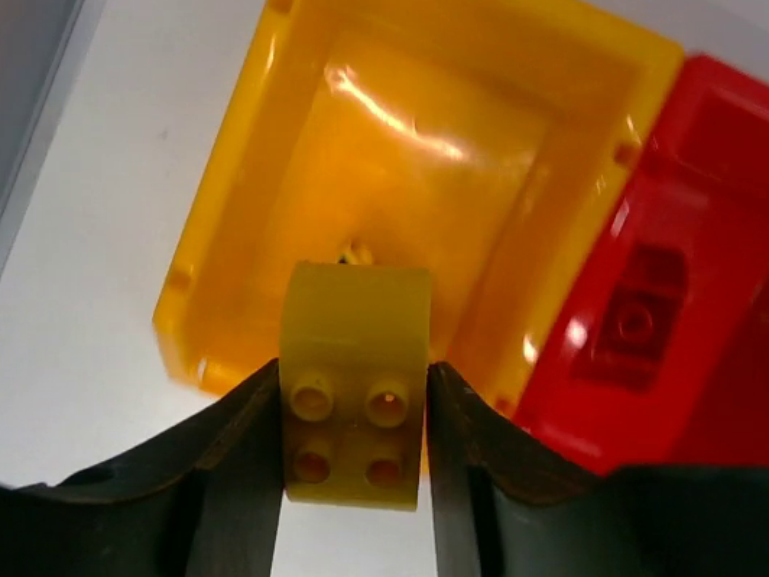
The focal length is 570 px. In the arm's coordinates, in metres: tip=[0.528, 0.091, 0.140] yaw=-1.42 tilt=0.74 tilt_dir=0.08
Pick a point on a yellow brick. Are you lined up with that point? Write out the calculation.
Yellow brick: at (354, 314)
Where the gripper would land, going straight down: (356, 372)
Gap right in the image ≈ 0.000 m
Gap up in the image ≈ 0.019 m
Image right, in the arm's axes = (cos(yaw), sin(yaw)) = (cos(-1.42), sin(-1.42)) = (0.150, -0.989)
Image up, in the arm's axes = (-sin(yaw), cos(yaw)) = (0.989, 0.150)
Move = gap right × image right + gap up × image up = 0.000 × (0.150, -0.989) + 0.019 × (0.989, 0.150) = (0.019, 0.003) m
New position = tip + move = (0.528, 0.091) + (0.019, 0.003) = (0.547, 0.094) m
Distance to move = √(0.019² + 0.003²) = 0.019 m
Lined up (within 0.02 m)? 0.019 < 0.02, so yes
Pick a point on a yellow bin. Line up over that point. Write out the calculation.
Yellow bin: at (253, 169)
Where the gripper would land, going straight down: (356, 372)
Gap right in the image ≈ -0.033 m
Gap up in the image ≈ 0.057 m
Image right, in the arm's axes = (cos(yaw), sin(yaw)) = (cos(-1.42), sin(-1.42)) = (0.150, -0.989)
Image up, in the arm's axes = (-sin(yaw), cos(yaw)) = (0.989, 0.150)
Move = gap right × image right + gap up × image up = -0.033 × (0.150, -0.989) + 0.057 × (0.989, 0.150) = (0.051, 0.041) m
New position = tip + move = (0.528, 0.091) + (0.051, 0.041) = (0.579, 0.132) m
Distance to move = √(0.051² + 0.041²) = 0.065 m
Already lined up (within 0.02 m)? 0.065 ≥ 0.02, so no
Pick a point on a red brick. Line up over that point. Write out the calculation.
Red brick: at (636, 321)
Where the gripper would land, going straight down: (356, 372)
Gap right in the image ≈ 0.118 m
Gap up in the image ≈ -0.001 m
Image right, in the arm's axes = (cos(yaw), sin(yaw)) = (cos(-1.42), sin(-1.42)) = (0.150, -0.989)
Image up, in the arm's axes = (-sin(yaw), cos(yaw)) = (0.989, 0.150)
Move = gap right × image right + gap up × image up = 0.118 × (0.150, -0.989) + (-0.001) × (0.989, 0.150) = (0.017, -0.117) m
New position = tip + move = (0.528, 0.091) + (0.017, -0.117) = (0.545, -0.026) m
Distance to move = √(0.017² + (-0.117)²) = 0.118 m
Already lined up (within 0.02 m)? 0.118 ≥ 0.02, so no
